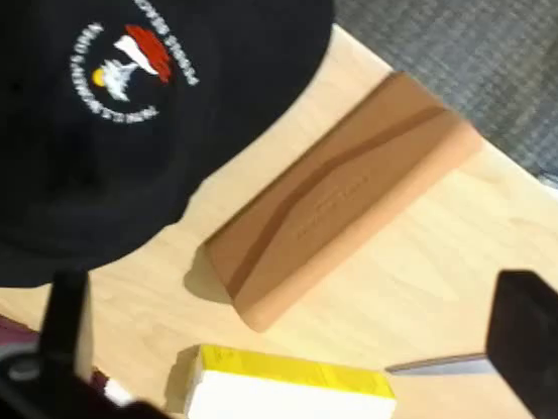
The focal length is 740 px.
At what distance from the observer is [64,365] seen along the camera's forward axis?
0.113 meters

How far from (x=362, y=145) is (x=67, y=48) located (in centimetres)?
18.2

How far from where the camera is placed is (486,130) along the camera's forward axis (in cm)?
131.2

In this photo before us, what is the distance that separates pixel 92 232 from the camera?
357 millimetres

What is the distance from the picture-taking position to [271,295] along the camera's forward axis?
0.423m

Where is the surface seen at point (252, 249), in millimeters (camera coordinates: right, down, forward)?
(-16, 24, 445)

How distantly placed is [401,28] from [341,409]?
84.3 cm

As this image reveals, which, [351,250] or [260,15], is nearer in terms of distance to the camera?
[260,15]

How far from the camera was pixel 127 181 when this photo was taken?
0.358m

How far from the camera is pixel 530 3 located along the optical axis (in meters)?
1.239

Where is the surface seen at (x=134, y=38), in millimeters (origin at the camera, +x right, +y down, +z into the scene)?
(-68, -81, 345)

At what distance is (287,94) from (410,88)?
71mm

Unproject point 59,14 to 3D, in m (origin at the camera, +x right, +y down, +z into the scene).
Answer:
(-0.100, -0.089, 0.329)

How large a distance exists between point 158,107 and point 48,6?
0.070 m

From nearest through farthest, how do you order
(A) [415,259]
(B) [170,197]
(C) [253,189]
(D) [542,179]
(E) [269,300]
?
1. (B) [170,197]
2. (E) [269,300]
3. (C) [253,189]
4. (A) [415,259]
5. (D) [542,179]

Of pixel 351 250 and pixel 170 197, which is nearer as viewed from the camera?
pixel 170 197

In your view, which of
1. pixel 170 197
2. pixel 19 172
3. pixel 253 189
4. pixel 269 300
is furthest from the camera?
pixel 253 189

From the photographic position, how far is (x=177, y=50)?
14.00 inches

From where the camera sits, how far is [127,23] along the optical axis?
13.48 inches

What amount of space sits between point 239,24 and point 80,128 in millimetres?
98

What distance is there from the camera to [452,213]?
49.5cm

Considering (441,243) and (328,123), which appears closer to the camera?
(328,123)

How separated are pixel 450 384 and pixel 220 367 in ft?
0.560
